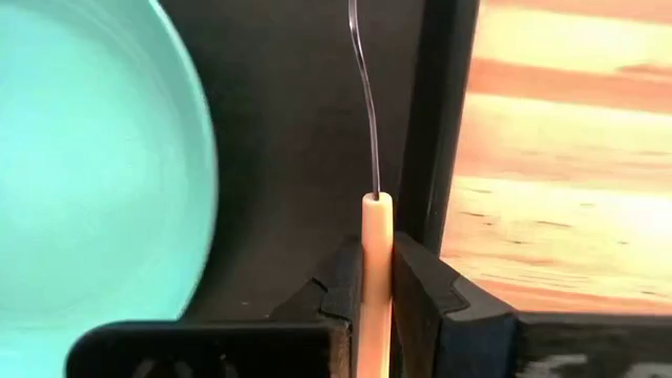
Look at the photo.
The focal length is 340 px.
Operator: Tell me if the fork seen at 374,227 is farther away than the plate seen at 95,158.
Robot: No.
